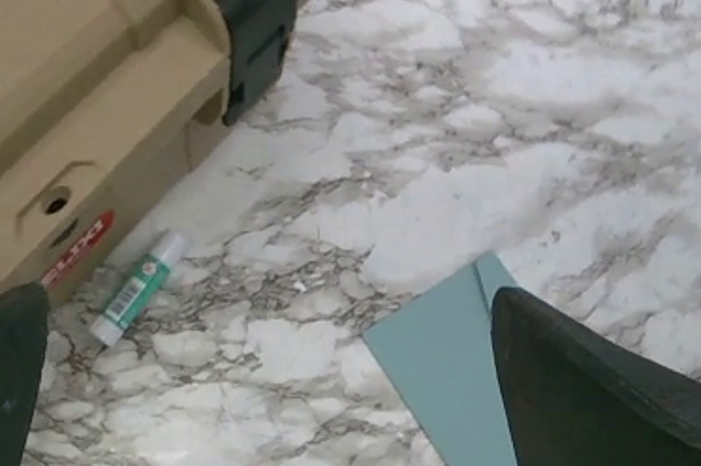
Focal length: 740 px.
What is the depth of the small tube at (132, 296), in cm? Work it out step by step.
Physical span ≈ 8.0 cm
Endpoints: (99, 339), (180, 235)
Span in pixels = sqrt((180 - 99)^2 + (339 - 235)^2) = 132 px
Depth = focal length * physical span / span in pixels = 740 * 8.0 / 132 = 44.8 cm
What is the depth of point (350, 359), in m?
0.470
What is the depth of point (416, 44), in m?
0.568
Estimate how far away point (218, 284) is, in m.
0.480
